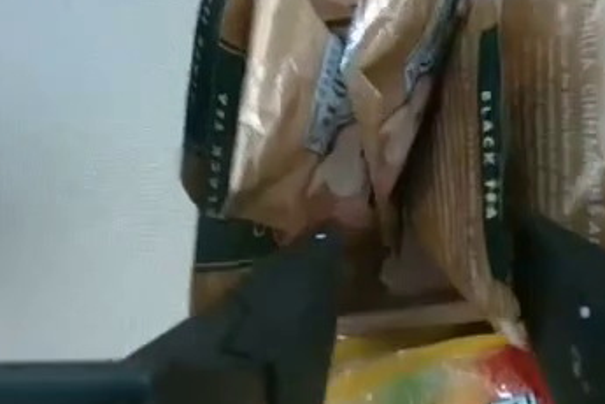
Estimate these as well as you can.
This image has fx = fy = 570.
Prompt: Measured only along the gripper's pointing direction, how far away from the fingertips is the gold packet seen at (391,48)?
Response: Looks like 0.006 metres.

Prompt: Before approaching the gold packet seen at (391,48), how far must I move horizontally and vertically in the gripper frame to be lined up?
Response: Move the gripper 0.006 metres to the left and 0.034 metres up.

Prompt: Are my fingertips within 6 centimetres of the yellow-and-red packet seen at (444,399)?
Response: yep

